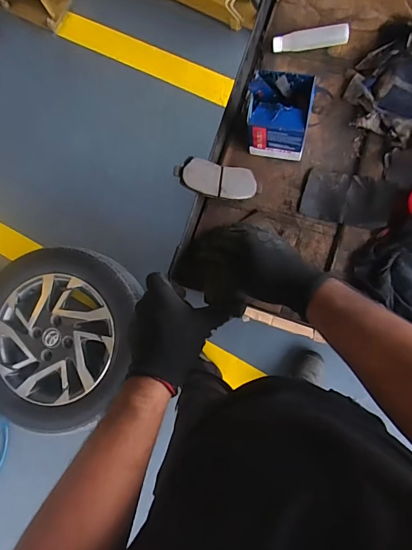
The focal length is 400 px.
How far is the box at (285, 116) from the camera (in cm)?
53.8
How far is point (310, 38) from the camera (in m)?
0.584
